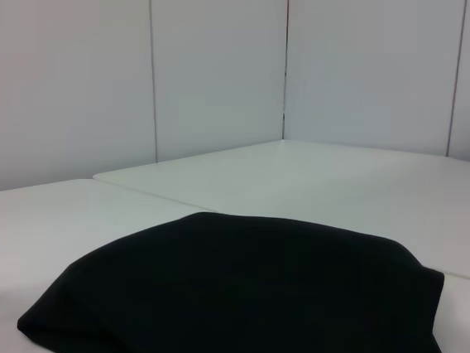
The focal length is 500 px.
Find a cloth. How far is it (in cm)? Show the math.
Pixel: (202, 306)
Edges: (34, 305), (437, 305)
Span in the image = 437 − 34 = 403 px
Physical span ≈ 31.1 cm
Distance from the camera = focal length × physical span ÷ span in the image = 500 × 31.1 ÷ 403 = 38.6 cm
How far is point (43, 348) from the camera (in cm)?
35.6
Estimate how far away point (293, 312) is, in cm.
38.1
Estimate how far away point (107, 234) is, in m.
0.592
